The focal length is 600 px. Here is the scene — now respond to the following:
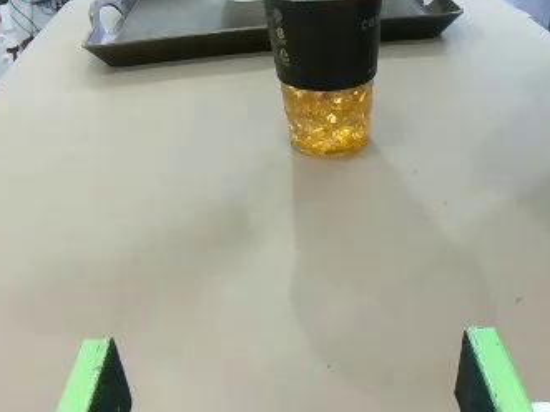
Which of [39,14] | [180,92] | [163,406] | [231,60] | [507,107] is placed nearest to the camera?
[163,406]

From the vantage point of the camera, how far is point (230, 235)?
33.8 centimetres

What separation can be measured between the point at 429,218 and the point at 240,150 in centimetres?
14.8

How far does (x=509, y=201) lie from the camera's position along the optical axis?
0.34m

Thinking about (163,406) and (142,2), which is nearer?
(163,406)

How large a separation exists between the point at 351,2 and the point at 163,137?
0.18m

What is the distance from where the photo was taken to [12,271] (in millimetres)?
325

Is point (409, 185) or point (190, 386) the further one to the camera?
point (409, 185)

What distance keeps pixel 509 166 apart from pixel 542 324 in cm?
14.1

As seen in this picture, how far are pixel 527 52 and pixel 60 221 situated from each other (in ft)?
1.46

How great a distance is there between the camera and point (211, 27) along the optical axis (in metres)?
0.65

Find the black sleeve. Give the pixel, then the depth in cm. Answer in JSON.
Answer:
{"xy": [318, 39], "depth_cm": 34.3}

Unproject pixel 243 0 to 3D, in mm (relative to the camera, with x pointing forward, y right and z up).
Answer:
(714, -43, 252)

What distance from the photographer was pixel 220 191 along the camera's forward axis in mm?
375

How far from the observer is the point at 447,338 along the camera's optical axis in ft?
0.85

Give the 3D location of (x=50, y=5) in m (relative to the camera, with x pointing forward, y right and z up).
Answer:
(2.517, -1.044, 0.884)

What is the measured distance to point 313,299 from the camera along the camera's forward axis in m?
0.29

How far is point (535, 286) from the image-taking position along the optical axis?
0.904 feet
